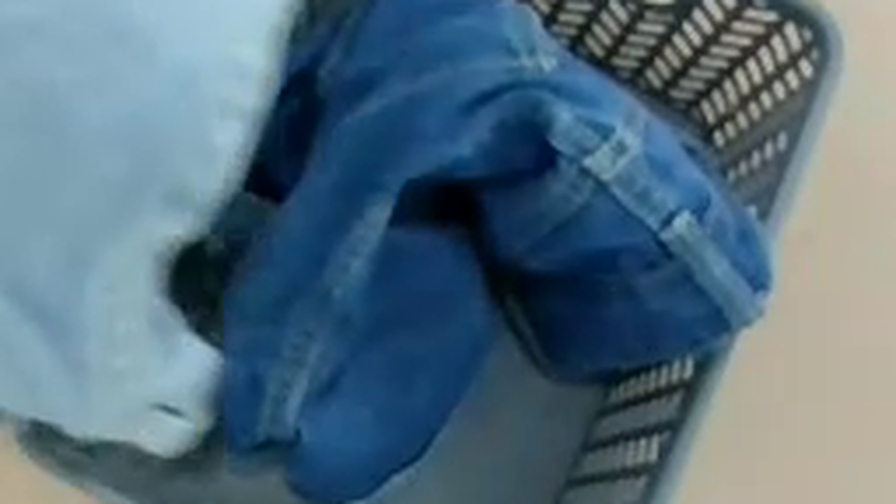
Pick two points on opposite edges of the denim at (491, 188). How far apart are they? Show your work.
Real size ~ 16.7 cm
Edge pixels: (226, 304), (656, 117)
Apparent size = sqrt((656 - 226)**2 + (304 - 117)**2) = 469 px
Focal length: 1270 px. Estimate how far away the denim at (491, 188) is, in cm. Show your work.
Distance from the camera = focal length * real size / apparent size = 1270 * 16.7 / 469 = 45.2 cm
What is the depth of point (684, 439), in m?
0.45
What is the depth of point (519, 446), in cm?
56.2
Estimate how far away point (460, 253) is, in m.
0.48
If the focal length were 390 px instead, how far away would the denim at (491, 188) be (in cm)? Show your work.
Distance from the camera = focal length * real size / apparent size = 390 * 16.7 / 469 = 13.9 cm
